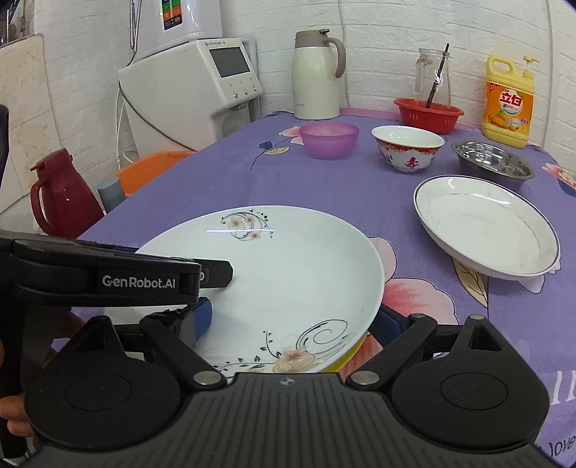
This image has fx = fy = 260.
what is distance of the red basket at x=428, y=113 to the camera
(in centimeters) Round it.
50 cm from the camera.
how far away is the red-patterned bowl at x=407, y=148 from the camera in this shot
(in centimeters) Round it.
It's 32 cm away.
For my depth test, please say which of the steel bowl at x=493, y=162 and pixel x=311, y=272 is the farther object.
It would be the steel bowl at x=493, y=162.
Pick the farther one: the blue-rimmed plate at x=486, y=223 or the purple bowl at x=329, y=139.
The purple bowl is further.
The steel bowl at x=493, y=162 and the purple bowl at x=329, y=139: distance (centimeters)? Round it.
Roughly 27 cm.
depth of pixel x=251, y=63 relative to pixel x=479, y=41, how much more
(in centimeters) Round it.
Close to 29 cm.
